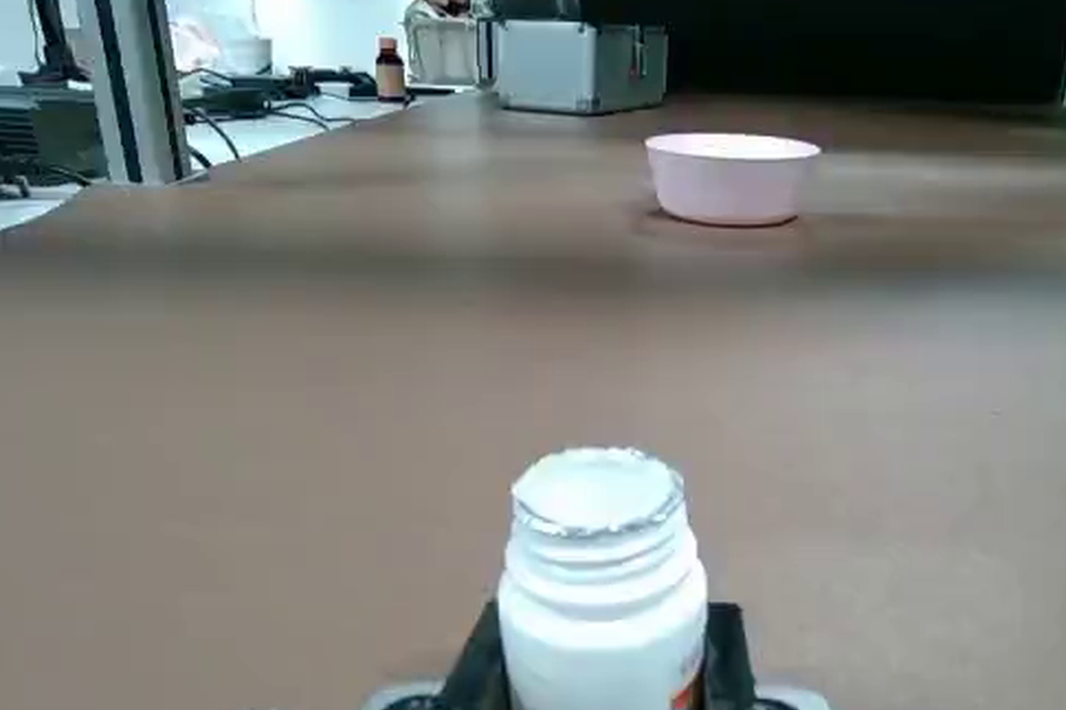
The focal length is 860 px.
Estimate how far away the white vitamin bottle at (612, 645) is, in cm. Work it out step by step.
Physical size ≈ 3.0 cm
Edges: (504, 645), (702, 645)
Apparent size = 702 - 504 = 198 px
Depth = focal length * physical size / apparent size = 860 * 3.0 / 198 = 13.0 cm
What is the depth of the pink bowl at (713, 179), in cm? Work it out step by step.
Physical size ≈ 9.9 cm
Edges: (653, 180), (803, 180)
Apparent size = 803 - 653 = 150 px
Depth = focal length * physical size / apparent size = 860 * 9.9 / 150 = 56.8 cm
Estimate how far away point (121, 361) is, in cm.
31.8
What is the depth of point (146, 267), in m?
0.435
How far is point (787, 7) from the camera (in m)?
1.645
